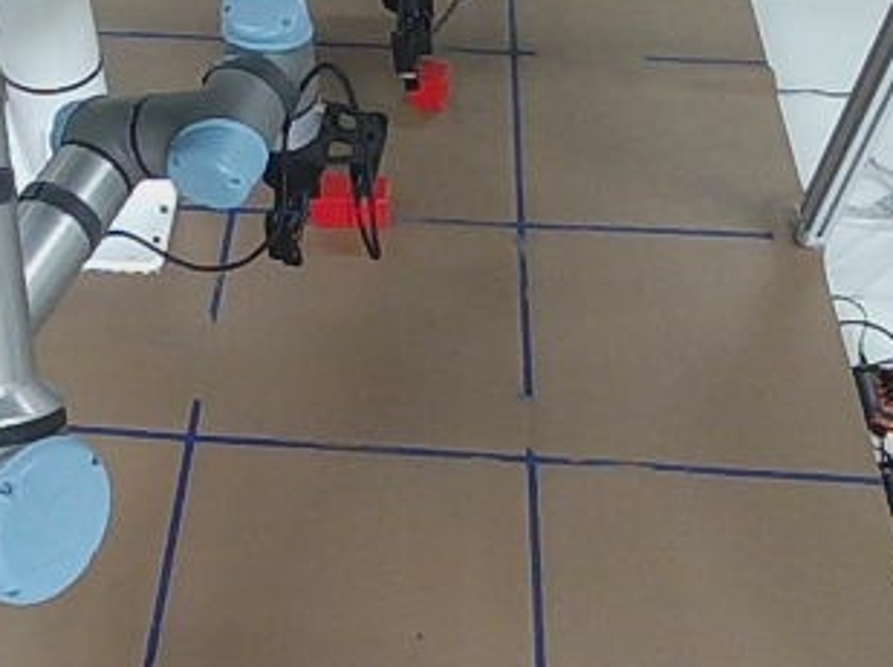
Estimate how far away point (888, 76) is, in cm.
121.7
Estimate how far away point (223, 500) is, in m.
1.20
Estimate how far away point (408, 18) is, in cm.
147.2
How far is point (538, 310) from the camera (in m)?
1.37
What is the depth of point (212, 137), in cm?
87.5
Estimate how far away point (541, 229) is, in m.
1.46
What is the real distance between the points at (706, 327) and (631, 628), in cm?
45.1
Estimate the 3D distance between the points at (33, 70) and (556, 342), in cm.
71.0
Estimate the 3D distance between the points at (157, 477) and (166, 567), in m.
0.12
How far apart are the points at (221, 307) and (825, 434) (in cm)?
75.3
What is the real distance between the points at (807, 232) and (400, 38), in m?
0.61
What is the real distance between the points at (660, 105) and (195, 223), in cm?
74.0
